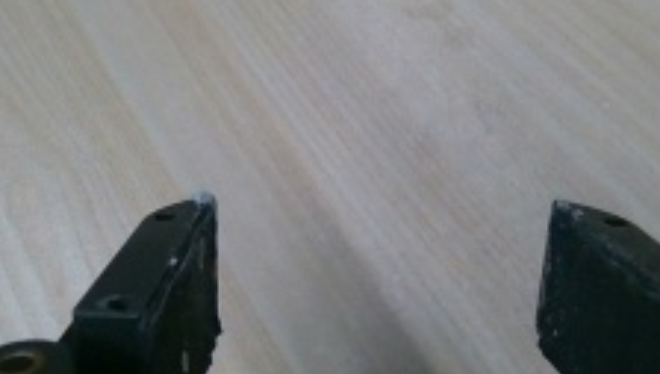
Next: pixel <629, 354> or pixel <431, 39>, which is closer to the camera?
pixel <629, 354>
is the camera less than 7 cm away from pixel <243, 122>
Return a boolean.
false
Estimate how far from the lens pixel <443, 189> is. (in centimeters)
around 15.3 cm
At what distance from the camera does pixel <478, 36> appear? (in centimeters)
around 16.8 cm
